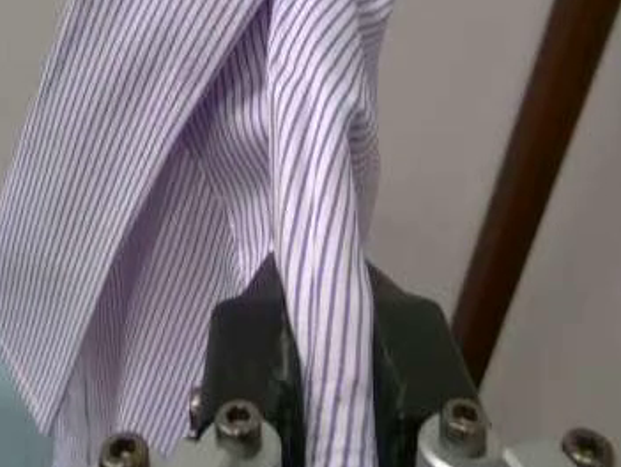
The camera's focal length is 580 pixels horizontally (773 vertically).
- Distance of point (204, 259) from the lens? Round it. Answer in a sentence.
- The distance between the lens and point (204, 259) is 0.16 m.
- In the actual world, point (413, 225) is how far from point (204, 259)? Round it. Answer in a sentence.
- A string stretched from point (413, 225) to point (204, 259) would measure 0.49 m.
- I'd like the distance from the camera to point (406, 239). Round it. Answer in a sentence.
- Looking through the camera, point (406, 239) is about 0.64 m away.
